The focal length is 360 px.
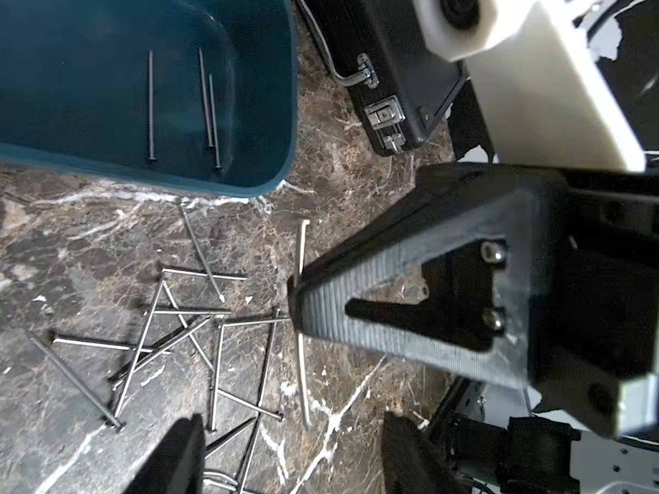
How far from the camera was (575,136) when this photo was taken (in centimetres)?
12.3

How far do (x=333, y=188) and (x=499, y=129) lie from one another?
24.7 centimetres

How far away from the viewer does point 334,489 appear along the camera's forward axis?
1.159 ft

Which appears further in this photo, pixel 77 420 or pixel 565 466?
pixel 565 466

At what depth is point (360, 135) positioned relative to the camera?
1.395ft

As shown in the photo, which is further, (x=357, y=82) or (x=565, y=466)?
(x=565, y=466)

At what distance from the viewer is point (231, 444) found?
0.899ft

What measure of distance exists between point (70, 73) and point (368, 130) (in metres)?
0.304

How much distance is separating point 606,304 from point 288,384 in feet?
0.839

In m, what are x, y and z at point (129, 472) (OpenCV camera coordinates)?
(-0.123, 0.129, 0.220)

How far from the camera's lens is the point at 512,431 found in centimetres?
46.2

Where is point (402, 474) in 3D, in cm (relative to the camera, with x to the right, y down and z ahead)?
(1.6, 4.8, 8.7)

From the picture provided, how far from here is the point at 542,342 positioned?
0.126m

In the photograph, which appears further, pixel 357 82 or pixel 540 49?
pixel 357 82

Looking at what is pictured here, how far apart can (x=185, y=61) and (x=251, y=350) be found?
0.216 meters

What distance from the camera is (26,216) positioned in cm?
18.5

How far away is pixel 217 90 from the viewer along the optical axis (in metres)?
0.278

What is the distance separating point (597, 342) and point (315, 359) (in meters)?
0.259

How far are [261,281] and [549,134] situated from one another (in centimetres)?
22.8

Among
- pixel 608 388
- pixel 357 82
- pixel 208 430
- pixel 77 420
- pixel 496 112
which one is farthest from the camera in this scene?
pixel 357 82

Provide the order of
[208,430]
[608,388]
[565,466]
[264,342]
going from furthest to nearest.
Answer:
[565,466], [264,342], [208,430], [608,388]

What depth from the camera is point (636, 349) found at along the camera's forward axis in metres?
0.106

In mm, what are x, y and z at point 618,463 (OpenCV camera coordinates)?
(269, 189, 382)
